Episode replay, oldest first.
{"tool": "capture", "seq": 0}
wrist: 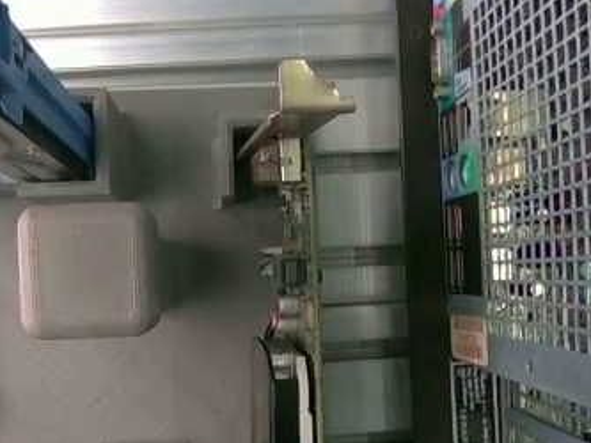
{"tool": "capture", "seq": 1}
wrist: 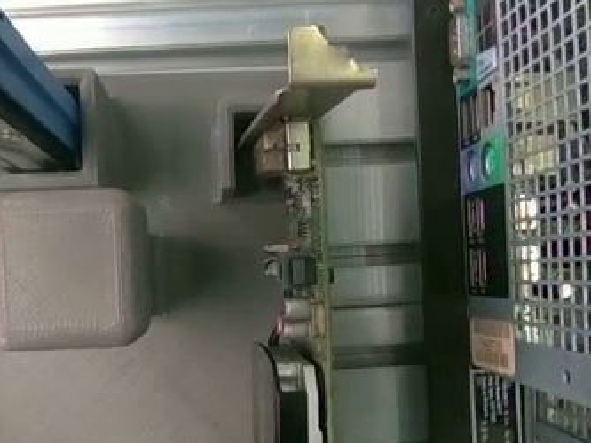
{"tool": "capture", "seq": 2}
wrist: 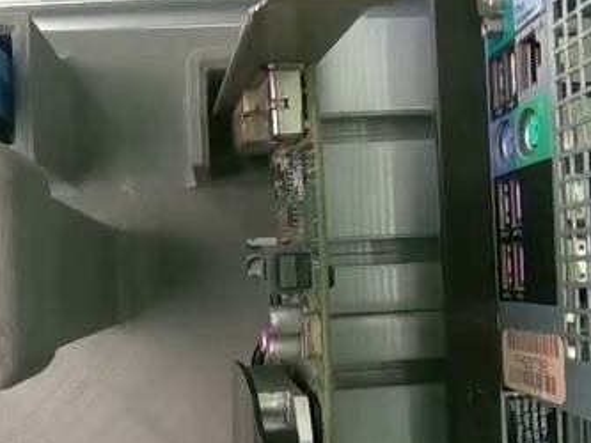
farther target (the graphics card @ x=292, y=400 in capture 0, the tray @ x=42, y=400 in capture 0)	The tray.
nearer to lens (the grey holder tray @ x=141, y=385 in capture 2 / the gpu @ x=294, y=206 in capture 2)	The gpu.
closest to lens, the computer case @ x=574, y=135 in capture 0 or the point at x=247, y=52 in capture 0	The computer case @ x=574, y=135 in capture 0.
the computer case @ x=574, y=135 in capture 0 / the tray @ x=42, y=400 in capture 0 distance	21.9 centimetres.
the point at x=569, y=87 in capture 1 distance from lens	18.5 centimetres.
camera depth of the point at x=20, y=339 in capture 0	27.7 centimetres.
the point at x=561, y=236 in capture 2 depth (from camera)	17.3 centimetres.
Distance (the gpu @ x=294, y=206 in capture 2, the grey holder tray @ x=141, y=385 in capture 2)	9.5 centimetres.
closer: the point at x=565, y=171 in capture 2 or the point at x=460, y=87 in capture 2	The point at x=565, y=171 in capture 2.
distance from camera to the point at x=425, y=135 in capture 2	23.2 centimetres.
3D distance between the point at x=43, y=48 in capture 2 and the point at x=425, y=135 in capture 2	11.9 centimetres.
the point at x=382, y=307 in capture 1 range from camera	27.5 centimetres.
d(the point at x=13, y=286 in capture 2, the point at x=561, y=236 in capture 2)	13.6 centimetres.
